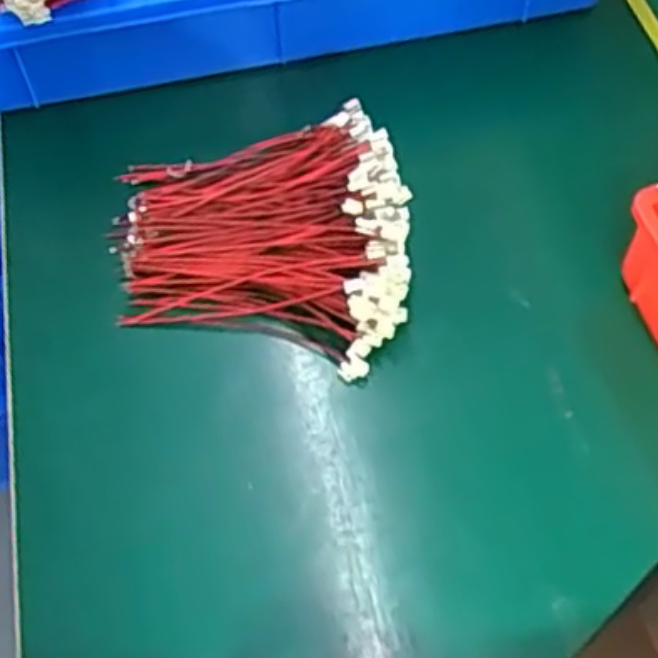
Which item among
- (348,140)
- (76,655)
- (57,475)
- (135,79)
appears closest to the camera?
(76,655)

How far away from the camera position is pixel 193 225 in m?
0.476

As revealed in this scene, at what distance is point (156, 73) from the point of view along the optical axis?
0.544 metres

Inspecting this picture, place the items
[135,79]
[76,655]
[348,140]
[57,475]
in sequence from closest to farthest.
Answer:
1. [76,655]
2. [57,475]
3. [348,140]
4. [135,79]

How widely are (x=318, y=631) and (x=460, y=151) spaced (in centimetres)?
30.4

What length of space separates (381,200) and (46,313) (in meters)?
0.180

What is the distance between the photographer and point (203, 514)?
0.426 meters

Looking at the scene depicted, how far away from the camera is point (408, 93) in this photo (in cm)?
57.0

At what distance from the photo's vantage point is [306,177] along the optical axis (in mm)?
482

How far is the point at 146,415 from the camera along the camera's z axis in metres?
0.453

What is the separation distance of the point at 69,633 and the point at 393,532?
0.145 m

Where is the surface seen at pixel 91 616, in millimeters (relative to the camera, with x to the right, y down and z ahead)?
(-102, 122, 408)

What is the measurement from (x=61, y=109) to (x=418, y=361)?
25.7 centimetres

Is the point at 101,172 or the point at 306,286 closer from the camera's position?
the point at 306,286

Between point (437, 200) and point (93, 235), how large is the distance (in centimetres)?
19.8

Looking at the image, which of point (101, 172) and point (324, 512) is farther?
point (101, 172)

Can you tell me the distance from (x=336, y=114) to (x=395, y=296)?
0.115 meters

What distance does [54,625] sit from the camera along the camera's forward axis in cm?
40.7

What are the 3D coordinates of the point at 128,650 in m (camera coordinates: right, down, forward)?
(-0.084, 0.132, 0.400)

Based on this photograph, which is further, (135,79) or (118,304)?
(135,79)

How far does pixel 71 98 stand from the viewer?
540 mm

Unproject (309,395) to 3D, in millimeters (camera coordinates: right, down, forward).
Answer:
(-10, 31, 455)

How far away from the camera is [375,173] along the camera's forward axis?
470mm
